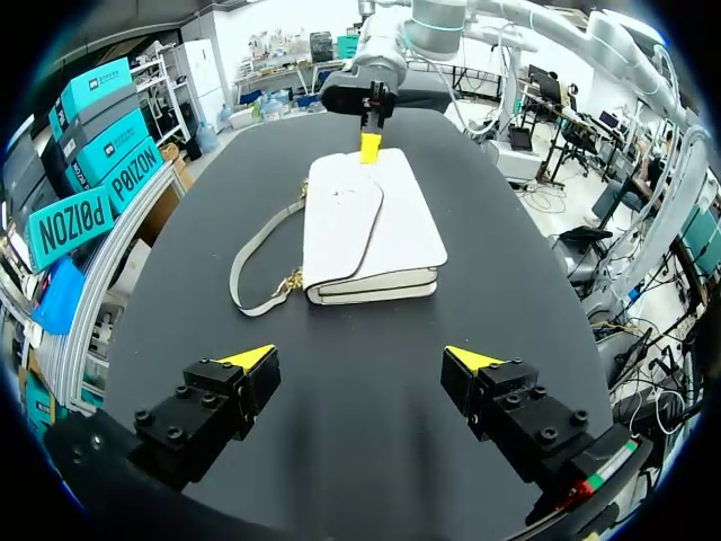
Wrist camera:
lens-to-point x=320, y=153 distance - 0.46 meters
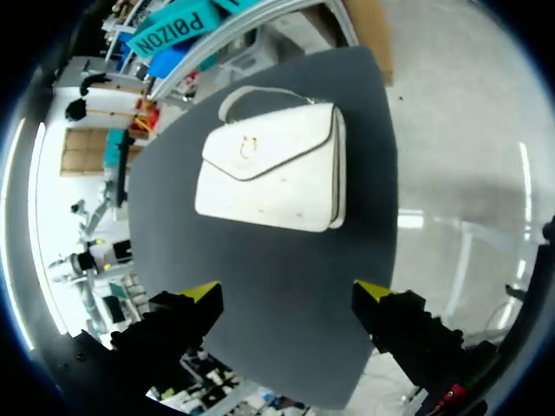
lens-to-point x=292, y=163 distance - 0.17 meters
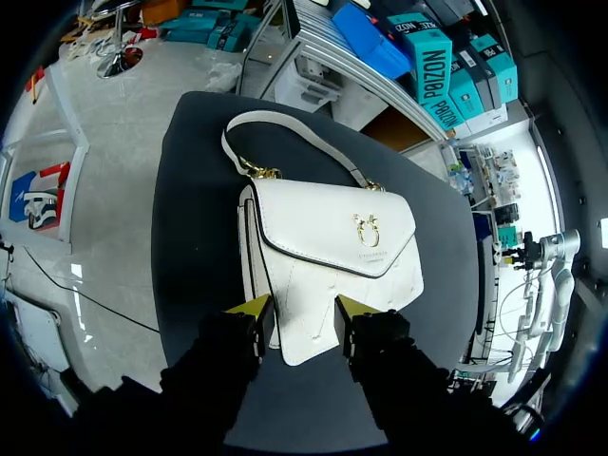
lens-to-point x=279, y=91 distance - 0.92 meters
